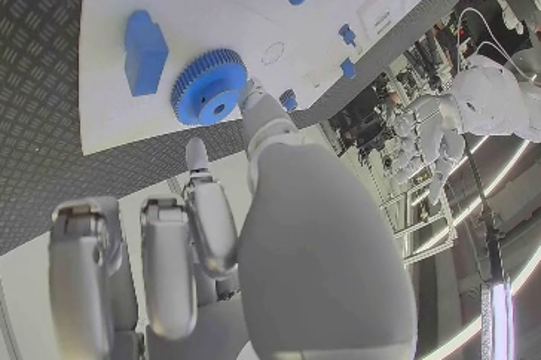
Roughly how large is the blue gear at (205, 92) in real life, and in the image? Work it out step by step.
True size ≈ 5.7 cm
Opposite edges: (179, 119), (240, 58)
Apparent size = sqrt((240 - 179)^2 + (119 - 58)^2) = 86 px
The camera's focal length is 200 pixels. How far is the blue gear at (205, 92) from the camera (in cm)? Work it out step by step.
Distance from the camera = focal length * true size / apparent size = 200 * 5.7 / 86 = 13.3 cm
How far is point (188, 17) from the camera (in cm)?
9.4
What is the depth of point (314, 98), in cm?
38.4
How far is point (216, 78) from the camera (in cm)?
13.2
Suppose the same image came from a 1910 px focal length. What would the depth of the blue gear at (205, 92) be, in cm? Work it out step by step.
Distance from the camera = focal length * true size / apparent size = 1910 * 5.7 / 86 = 126.6 cm
